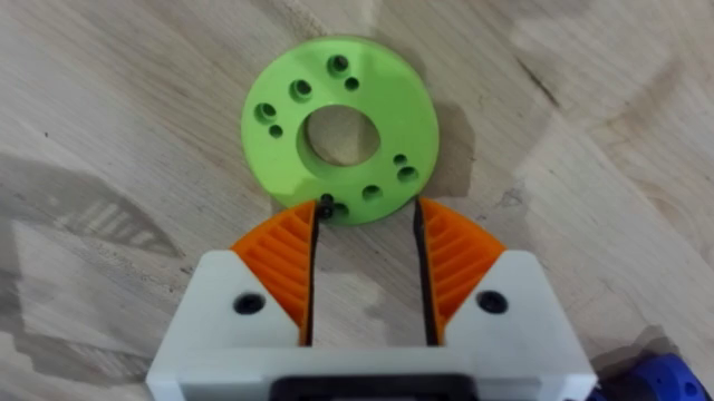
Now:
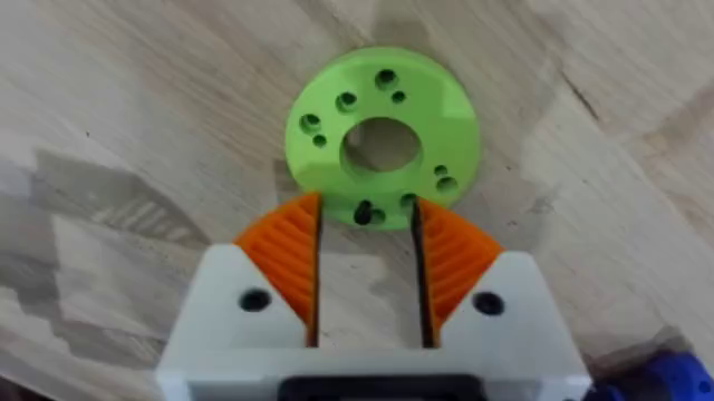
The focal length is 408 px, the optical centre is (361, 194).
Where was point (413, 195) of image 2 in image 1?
[376, 187]
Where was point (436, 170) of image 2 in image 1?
[396, 160]
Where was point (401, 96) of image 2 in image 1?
[354, 83]
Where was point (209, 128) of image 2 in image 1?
[168, 125]
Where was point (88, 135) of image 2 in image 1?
[47, 135]
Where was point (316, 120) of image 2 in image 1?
[272, 111]
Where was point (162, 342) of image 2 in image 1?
[131, 354]
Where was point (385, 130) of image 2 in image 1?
[341, 120]
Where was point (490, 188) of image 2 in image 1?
[455, 181]
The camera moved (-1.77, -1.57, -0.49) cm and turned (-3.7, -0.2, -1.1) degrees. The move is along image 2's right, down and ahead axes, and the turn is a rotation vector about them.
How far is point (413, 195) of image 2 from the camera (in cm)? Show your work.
Match in image 1: (376, 187)
Lens distortion: small
Without the rotation = (376, 187) rotated by (3.7, 0.2, 1.1) degrees = (378, 161)
Disparity in x = 378 - 413 = -35 px
Pixels from centre = 378 - 361 = 17 px
Depth = (focal length * move right - pixels from centre * move ahead) / disparity = (408 * (-1.77) - 17 * (-0.49)) / (-35) = (-722.16 - (-8.33)) / (-35) = -713.83 / (-35) = 20.4 cm
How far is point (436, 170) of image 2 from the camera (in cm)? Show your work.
Match in image 1: (396, 160)
Lens distortion: small
Without the rotation = (396, 160) rotated by (3.7, 0.2, 1.1) degrees = (399, 134)
Disparity in x = 399 - 436 = -37 px
Pixels from centre = 399 - 361 = 38 px
Depth = (focal length * move right - pixels from centre * move ahead) / disparity = (408 * (-1.77) - 38 * (-0.49)) / (-37) = (-722.16 - (-18.62)) / (-37) = -703.54 / (-37) = 19.0 cm
